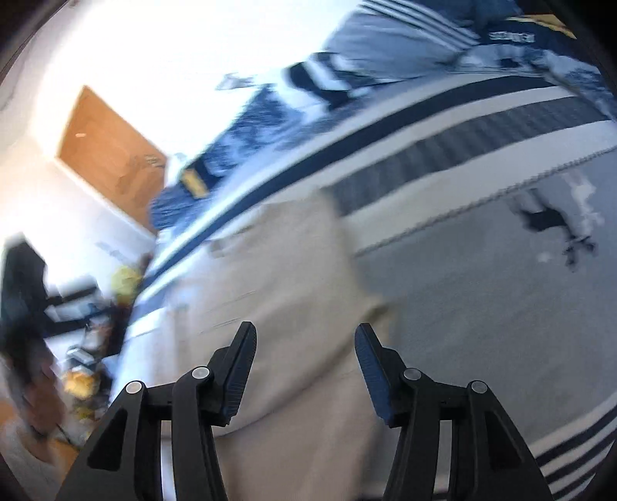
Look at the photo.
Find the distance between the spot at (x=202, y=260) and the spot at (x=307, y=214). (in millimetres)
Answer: Roughly 305 millimetres.
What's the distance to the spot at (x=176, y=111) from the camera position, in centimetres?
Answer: Somewhere near 138.5 centimetres.
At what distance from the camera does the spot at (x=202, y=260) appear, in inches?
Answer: About 21.0 inches from the camera.
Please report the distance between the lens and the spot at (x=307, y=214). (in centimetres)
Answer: Looks like 37.5 centimetres.
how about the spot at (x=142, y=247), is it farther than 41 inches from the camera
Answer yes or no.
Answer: Yes.
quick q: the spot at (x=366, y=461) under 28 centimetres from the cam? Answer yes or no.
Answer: Yes.
